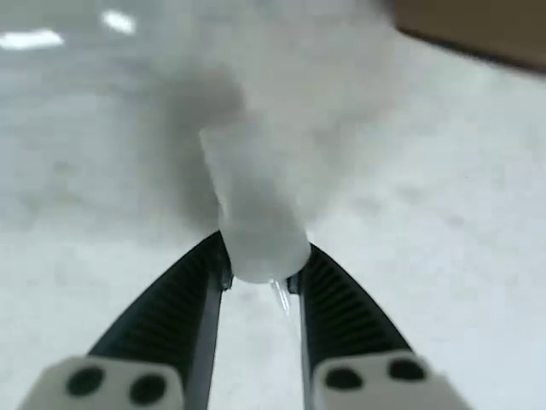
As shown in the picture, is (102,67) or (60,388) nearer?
(60,388)

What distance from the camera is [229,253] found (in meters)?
0.127

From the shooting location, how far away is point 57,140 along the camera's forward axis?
0.423ft

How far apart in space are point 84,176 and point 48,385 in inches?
3.30

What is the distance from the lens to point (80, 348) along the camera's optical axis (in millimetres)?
166

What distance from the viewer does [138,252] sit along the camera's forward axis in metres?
0.155

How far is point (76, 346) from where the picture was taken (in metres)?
0.165

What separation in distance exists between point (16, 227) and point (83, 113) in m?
0.051

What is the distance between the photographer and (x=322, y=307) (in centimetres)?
10.6

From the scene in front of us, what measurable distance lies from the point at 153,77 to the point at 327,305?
0.091m

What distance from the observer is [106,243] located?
0.150m

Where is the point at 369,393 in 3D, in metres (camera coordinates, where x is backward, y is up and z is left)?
(-0.071, -0.035, -0.016)

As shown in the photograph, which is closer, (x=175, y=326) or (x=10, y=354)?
(x=175, y=326)

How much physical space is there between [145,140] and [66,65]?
0.106 feet

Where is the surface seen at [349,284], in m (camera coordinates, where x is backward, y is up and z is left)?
(-0.112, -0.023, -0.020)

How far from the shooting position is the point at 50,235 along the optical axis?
0.144 m

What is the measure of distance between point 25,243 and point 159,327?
84mm

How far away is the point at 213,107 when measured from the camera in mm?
136

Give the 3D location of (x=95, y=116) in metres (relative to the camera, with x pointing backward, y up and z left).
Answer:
(-0.129, 0.030, 0.062)

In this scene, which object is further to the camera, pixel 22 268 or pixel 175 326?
pixel 22 268
